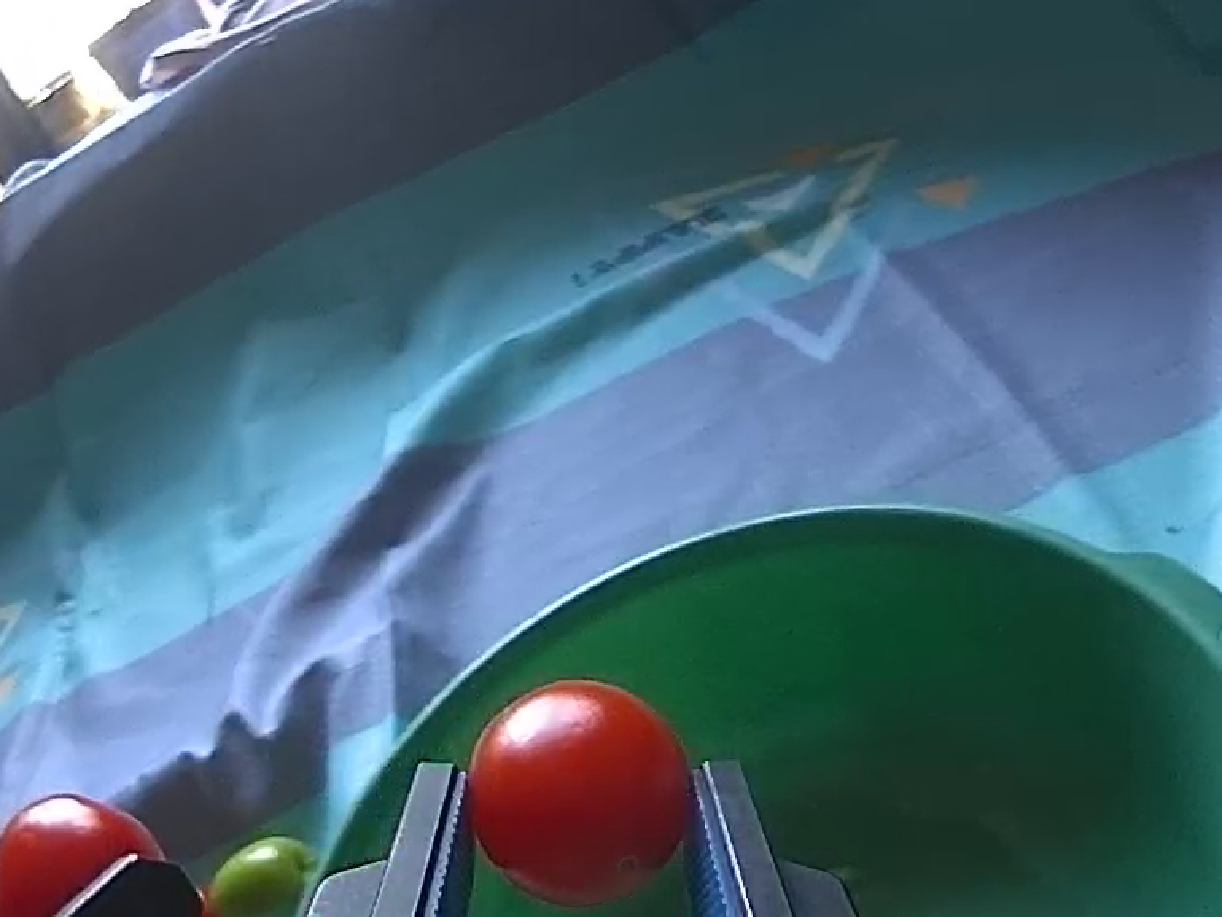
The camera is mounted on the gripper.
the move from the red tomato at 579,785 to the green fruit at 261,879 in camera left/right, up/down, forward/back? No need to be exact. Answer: 10 cm left; 8 cm down; 18 cm forward
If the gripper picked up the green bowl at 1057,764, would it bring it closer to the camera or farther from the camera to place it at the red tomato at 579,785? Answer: closer
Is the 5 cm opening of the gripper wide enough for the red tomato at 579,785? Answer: yep
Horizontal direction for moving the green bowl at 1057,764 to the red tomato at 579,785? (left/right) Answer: left
